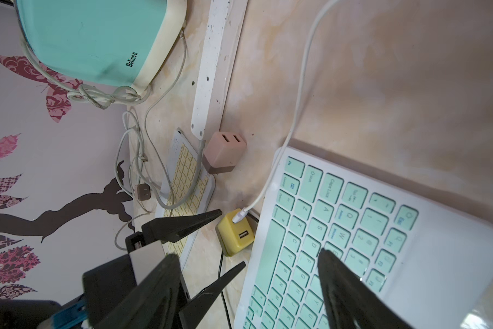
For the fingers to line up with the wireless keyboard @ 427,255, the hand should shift 11.6 centimetres right.
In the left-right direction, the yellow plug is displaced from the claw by 1.6 centimetres left.
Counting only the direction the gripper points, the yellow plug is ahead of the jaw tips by 9.4 centimetres.
